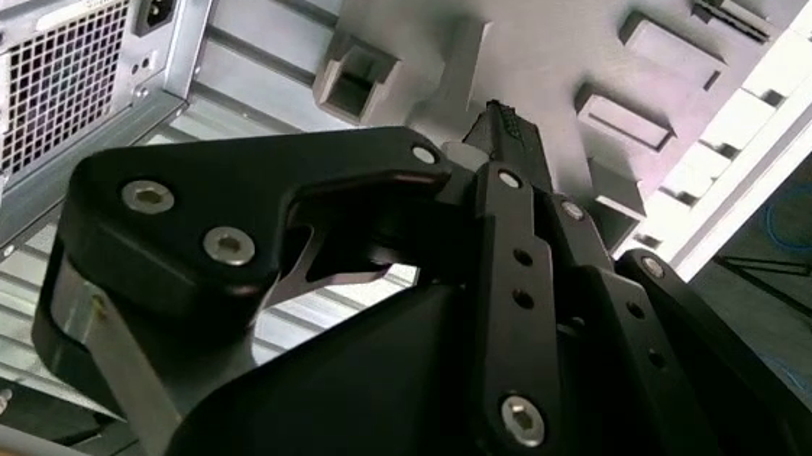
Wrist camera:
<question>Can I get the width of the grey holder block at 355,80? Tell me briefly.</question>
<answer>Something like 0.034 m.</answer>
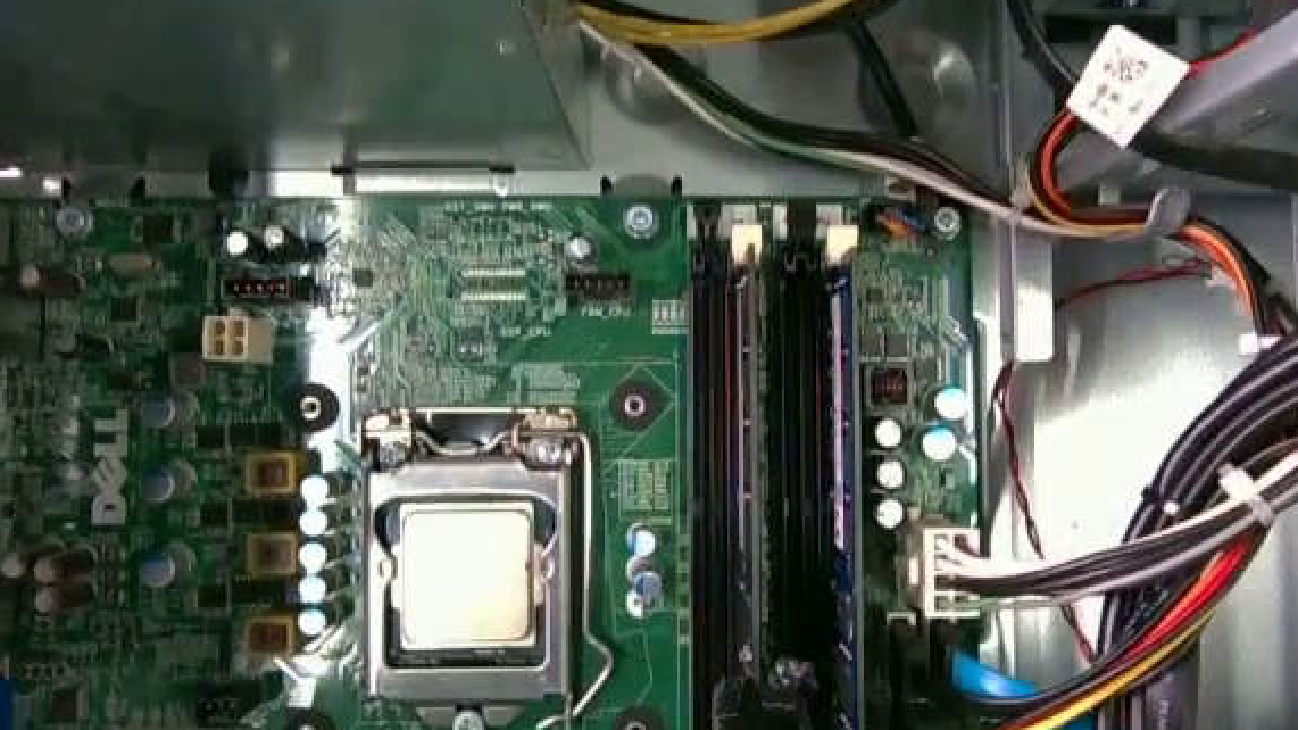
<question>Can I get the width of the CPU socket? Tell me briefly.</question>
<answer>Something like 0.047 m.</answer>
